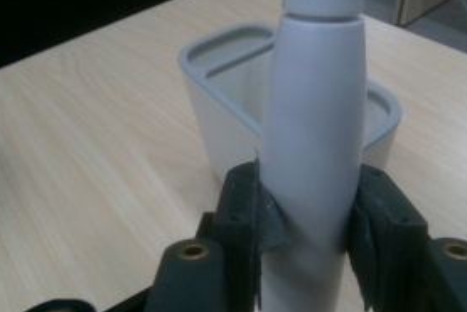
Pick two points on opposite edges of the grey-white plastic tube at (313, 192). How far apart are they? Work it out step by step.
Physical size: about 2.1 cm
Endpoints: (269, 189), (355, 196)
Size in the image = sqrt((355 - 269)^2 + (196 - 189)^2) = 86 px
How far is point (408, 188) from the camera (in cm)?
30.6
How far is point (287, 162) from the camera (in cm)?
8.4
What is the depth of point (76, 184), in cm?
32.9
